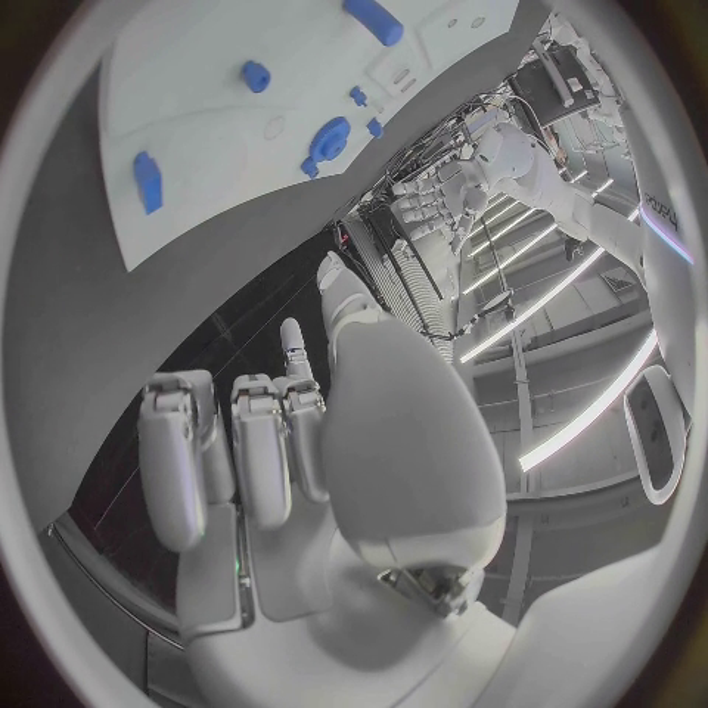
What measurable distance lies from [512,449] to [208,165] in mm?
3359

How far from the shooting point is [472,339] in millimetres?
3324

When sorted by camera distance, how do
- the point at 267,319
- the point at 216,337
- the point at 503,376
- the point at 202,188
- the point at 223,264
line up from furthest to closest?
the point at 503,376, the point at 267,319, the point at 216,337, the point at 223,264, the point at 202,188

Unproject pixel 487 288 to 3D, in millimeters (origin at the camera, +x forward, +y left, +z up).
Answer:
(4146, -3491, 1310)

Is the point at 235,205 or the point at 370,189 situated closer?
the point at 235,205

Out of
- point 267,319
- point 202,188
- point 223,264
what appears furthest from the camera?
point 267,319

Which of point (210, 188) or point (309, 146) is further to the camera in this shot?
point (309, 146)

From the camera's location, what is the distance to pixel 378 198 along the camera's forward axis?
951 mm

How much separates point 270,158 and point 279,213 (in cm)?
15.3

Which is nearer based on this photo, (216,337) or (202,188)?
(202,188)

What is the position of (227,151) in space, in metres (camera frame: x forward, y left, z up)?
(0.113, 0.098, 0.133)

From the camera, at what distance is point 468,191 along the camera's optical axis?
10.87 inches

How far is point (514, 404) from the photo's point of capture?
2416mm

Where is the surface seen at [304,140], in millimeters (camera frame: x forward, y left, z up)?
(177, 50, 197)

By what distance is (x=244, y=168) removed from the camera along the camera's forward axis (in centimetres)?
14.7

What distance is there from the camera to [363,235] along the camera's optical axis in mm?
1328

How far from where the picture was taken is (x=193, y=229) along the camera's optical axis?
0.526 feet

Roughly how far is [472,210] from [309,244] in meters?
0.867

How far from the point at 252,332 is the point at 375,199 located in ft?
2.714

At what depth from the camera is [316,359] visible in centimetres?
96.9

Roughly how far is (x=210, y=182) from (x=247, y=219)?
0.383ft

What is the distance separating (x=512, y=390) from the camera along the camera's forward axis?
2.522 meters

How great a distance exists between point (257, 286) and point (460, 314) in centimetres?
371.7
